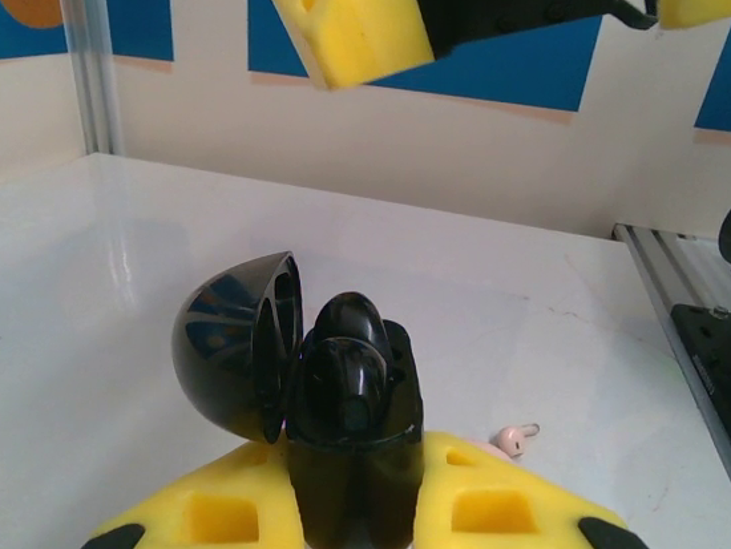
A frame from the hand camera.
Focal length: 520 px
> Work out whether the pale pink earbud located at (517, 438) or the surface at (460, 453) is the more distant one.
the pale pink earbud located at (517, 438)
> Can you tell how far the black charging case located at (352, 472) is from the camera, in cm?
approximately 6.9 cm
> What is the true 3D distance from the pale pink earbud located at (517, 438) to the black charging case located at (352, 472), in cm?
approximately 25.3 cm
> Guess how far the surface at (513, 372) is from the lens. Give it in cm.
approximately 36.5 cm
